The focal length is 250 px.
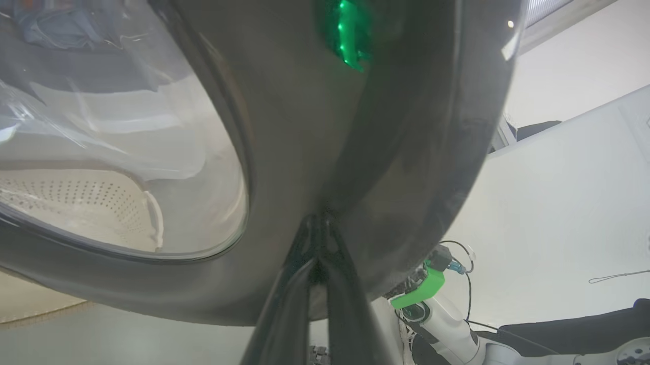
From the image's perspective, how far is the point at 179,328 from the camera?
494 millimetres

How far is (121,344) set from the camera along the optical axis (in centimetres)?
42.0

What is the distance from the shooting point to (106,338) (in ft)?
1.353

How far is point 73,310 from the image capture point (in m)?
0.399

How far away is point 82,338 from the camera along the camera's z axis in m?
0.389

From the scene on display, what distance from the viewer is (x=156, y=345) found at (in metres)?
0.451
